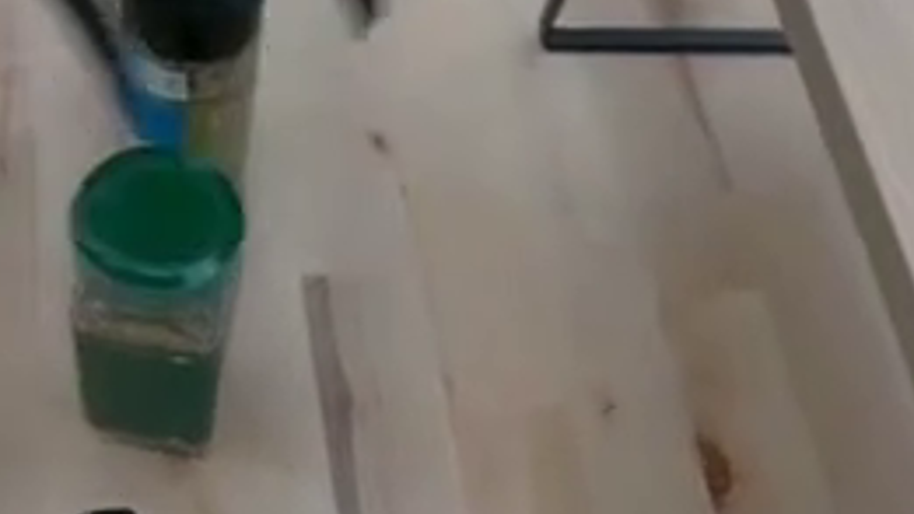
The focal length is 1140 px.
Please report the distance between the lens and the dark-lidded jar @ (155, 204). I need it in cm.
Roughly 28.9 centimetres.
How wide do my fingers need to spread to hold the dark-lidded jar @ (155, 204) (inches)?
Roughly 1.6 inches.
